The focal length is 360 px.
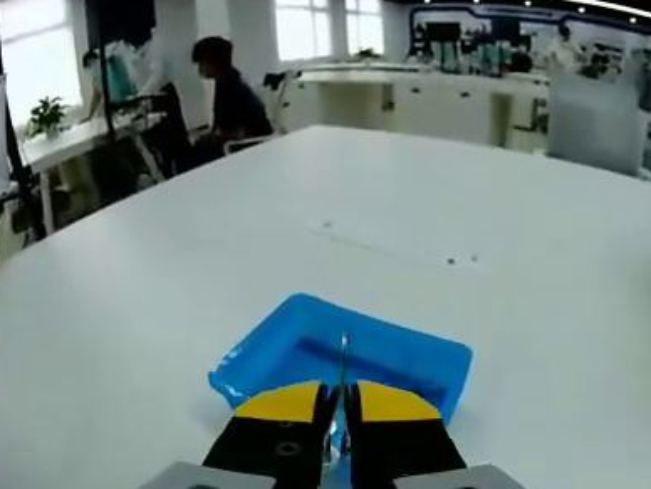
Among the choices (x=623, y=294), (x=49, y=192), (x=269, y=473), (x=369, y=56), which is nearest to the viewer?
(x=269, y=473)

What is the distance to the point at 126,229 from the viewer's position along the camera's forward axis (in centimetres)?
58.5

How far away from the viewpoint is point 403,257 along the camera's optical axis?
0.457 metres

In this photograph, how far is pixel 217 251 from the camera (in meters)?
0.502

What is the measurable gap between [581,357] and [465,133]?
95.31 inches

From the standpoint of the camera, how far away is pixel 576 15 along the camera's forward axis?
3.394 m

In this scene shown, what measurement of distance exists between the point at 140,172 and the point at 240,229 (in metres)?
1.943

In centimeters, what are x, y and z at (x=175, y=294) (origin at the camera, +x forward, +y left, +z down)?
(41.5, 18.8, 6.6)

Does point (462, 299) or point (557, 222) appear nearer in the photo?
point (462, 299)

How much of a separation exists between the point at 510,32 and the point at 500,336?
217.98 inches

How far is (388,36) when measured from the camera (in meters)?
5.078

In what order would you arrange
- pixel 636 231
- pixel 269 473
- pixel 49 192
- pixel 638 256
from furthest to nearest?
pixel 49 192
pixel 636 231
pixel 638 256
pixel 269 473

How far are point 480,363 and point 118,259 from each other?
0.516m

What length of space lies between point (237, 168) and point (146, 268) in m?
0.409

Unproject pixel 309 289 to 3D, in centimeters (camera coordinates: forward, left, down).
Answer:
(41.7, 1.9, 5.4)

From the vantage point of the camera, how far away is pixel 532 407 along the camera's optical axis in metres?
0.243

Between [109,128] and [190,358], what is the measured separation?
1638 mm

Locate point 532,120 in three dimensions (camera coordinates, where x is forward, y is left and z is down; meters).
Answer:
(3.794, -2.673, -1.541)

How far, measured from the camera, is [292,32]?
4.762 meters

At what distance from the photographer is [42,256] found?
1.674 ft

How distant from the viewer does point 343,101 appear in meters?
3.294

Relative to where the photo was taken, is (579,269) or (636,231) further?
(636,231)

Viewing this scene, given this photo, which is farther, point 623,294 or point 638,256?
point 638,256
